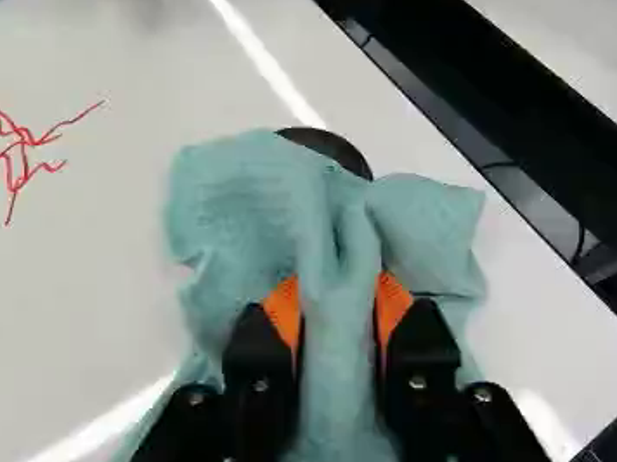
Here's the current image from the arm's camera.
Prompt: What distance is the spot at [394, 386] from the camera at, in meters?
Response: It's about 0.125 meters away.

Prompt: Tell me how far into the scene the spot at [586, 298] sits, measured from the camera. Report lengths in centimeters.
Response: It's about 20.8 centimeters away.

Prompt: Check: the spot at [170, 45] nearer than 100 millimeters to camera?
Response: No.

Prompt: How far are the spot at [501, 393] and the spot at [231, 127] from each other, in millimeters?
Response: Roughly 213 millimeters in a straight line.

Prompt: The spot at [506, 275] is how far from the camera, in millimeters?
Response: It's roughly 216 millimeters from the lens.

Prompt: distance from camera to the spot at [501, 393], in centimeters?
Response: About 12.1 centimeters from the camera.

